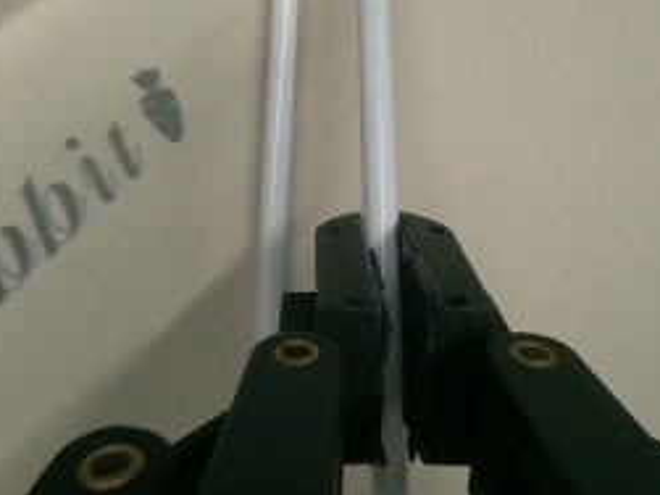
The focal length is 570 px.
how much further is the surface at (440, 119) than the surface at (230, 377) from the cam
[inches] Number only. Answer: 0.9
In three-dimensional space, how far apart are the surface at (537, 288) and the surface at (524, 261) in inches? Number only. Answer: 0.3
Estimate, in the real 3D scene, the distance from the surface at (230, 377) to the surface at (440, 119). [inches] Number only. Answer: 3.1
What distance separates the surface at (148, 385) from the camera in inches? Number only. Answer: 4.5
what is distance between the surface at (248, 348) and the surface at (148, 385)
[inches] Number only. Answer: 0.8
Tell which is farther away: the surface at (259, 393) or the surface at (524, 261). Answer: surface at (524, 261)
